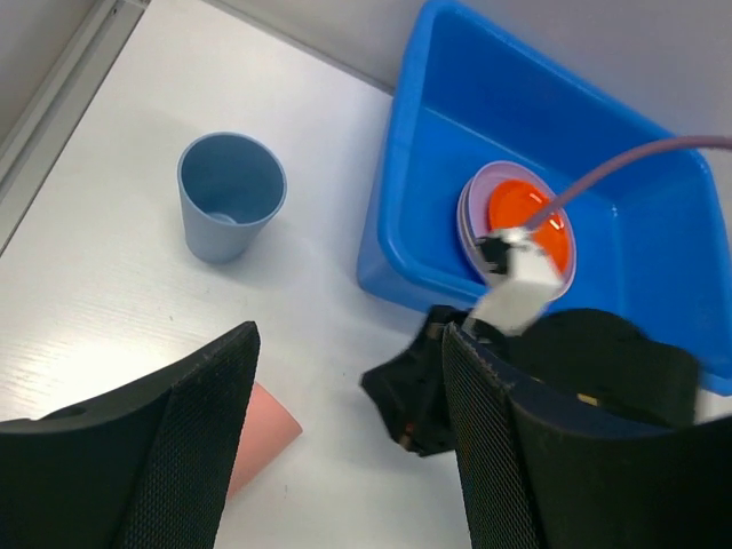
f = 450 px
Give the depth of the point at 262,132 relative to the camera.
about 536 millimeters
Compare the depth of the point at 45,292 and the point at 300,287. Which is farther?
the point at 300,287
which is deeper the point at 216,487 or the point at 598,321
the point at 598,321
Which lies at a shorter distance from the camera: the point at 603,288 or the point at 543,326?
the point at 543,326
Roughly how far is the point at 216,487 from the point at 603,288 in the actual scene?
about 718 millimeters
Say how far the point at 45,292 is from the point at 262,132.
about 285 millimeters
